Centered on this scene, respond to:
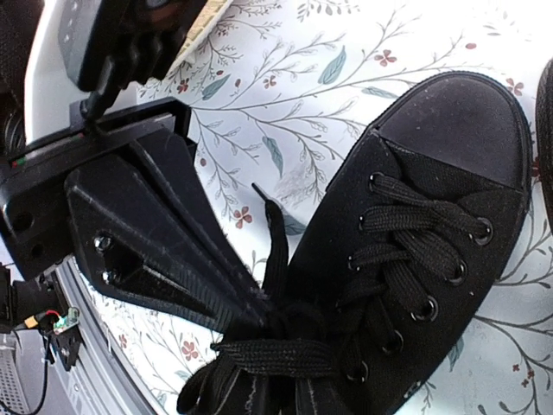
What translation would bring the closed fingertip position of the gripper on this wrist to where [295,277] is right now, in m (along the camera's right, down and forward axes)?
(0.006, -0.020, 0.037)

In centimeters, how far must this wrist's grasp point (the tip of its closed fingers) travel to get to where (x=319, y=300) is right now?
3.1

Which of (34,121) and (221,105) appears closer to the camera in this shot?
(34,121)

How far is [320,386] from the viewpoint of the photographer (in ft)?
0.22

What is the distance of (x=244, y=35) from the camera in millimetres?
241

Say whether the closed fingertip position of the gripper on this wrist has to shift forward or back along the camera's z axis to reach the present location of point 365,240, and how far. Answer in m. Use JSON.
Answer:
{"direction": "forward", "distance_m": 0.017}

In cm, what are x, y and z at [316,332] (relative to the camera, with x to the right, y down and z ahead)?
(1.3, 4.4, 9.5)

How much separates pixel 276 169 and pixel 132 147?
105mm

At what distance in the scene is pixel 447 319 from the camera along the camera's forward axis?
82 millimetres

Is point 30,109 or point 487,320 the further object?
point 487,320

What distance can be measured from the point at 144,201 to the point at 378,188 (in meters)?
0.09

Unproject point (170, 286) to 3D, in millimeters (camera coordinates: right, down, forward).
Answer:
(-42, 31, 106)

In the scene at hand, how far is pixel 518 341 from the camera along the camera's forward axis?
0.313 feet

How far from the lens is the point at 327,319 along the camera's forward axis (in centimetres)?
10.5

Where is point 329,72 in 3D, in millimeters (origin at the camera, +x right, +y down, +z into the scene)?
(35, -90, 184)

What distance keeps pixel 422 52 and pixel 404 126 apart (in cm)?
8.4

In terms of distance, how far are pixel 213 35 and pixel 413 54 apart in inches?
8.06

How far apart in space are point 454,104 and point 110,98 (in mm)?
128

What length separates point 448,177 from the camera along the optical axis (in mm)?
95

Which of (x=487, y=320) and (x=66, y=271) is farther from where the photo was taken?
(x=66, y=271)

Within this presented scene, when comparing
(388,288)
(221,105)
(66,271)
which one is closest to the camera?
(388,288)

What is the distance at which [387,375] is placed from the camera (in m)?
0.08

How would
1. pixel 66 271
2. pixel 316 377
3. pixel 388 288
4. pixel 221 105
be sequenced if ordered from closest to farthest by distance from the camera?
pixel 316 377 → pixel 388 288 → pixel 221 105 → pixel 66 271

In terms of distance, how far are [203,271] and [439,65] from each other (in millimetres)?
170

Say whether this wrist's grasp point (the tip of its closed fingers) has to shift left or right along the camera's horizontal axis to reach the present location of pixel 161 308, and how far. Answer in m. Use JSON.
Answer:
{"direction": "left", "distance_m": 0.047}

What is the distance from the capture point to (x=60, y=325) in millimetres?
269

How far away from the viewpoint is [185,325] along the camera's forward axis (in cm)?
19.3
